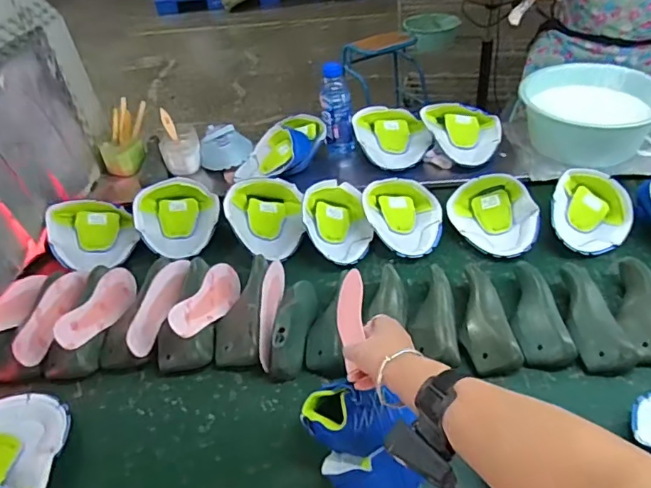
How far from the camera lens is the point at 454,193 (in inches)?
39.63

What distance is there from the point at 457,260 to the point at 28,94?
34.71 inches

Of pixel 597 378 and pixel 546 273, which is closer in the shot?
pixel 597 378

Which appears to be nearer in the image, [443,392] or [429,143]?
[443,392]

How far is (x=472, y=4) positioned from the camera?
7.257ft

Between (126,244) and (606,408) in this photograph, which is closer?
(606,408)

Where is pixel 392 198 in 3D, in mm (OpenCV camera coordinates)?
(138, -92, 1033)

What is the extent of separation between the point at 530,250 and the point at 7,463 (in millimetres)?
877

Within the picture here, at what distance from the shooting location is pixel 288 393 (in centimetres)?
77.3

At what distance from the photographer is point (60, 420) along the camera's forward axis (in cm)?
77.4

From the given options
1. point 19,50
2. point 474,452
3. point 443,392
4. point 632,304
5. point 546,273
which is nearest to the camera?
point 474,452

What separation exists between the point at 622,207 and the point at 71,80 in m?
1.199

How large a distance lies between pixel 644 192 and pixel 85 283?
106.4cm

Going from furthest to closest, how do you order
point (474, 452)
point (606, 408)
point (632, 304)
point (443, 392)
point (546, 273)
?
point (546, 273) > point (632, 304) > point (606, 408) > point (443, 392) > point (474, 452)

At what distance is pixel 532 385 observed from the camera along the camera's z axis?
2.386 ft

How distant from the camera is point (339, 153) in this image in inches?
49.90

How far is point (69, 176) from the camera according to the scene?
3.683ft

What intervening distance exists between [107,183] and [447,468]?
1114 millimetres

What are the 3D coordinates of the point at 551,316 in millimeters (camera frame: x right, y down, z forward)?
(346, 111, 758)

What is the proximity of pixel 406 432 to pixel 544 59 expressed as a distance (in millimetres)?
1219

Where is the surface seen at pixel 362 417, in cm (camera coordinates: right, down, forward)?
(4.6, 21.2, 62.2)

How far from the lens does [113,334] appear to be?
2.907ft

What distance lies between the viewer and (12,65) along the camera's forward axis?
0.992 meters
